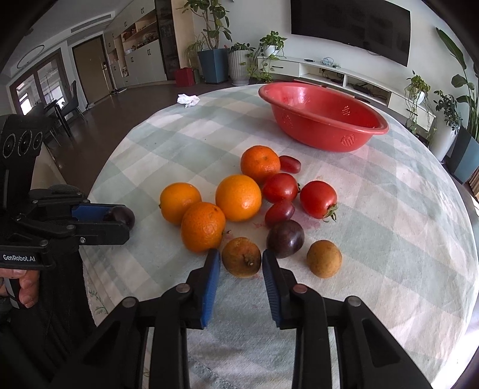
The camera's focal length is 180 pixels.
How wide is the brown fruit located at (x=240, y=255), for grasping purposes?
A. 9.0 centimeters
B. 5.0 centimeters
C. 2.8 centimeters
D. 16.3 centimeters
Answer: C.
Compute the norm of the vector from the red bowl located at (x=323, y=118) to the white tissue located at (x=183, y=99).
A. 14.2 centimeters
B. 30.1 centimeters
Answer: B.
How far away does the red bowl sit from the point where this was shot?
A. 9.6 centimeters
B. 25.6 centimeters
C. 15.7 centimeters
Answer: C.
